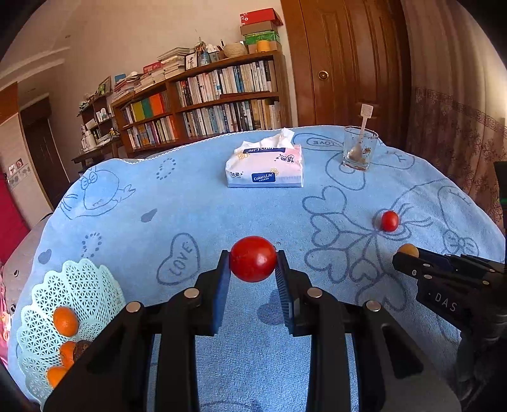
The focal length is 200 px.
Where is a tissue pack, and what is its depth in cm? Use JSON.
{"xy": [272, 162], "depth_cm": 30.1}
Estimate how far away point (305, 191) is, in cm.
30.0
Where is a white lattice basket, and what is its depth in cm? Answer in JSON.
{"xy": [99, 295], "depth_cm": 16.2}
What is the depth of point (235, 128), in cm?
128.8
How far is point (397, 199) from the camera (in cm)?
25.3
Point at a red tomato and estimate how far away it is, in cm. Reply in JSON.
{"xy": [252, 259], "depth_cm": 11.6}
